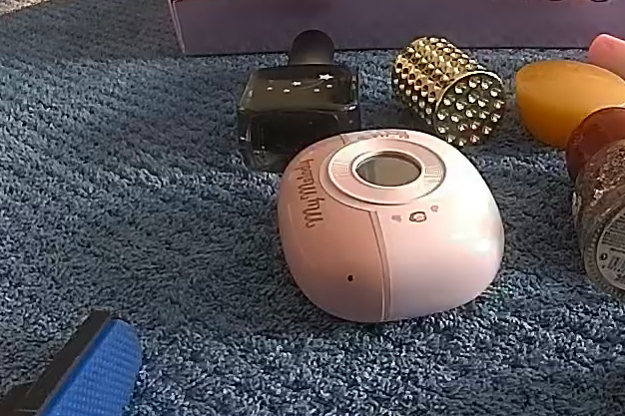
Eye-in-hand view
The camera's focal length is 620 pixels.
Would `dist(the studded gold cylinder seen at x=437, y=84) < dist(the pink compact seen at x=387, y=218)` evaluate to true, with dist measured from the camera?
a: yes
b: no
b: no

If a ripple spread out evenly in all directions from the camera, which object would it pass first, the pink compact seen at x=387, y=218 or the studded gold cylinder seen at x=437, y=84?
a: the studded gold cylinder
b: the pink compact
b: the pink compact

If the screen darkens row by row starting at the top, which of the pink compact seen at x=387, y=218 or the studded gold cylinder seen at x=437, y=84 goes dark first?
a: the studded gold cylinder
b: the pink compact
a: the studded gold cylinder

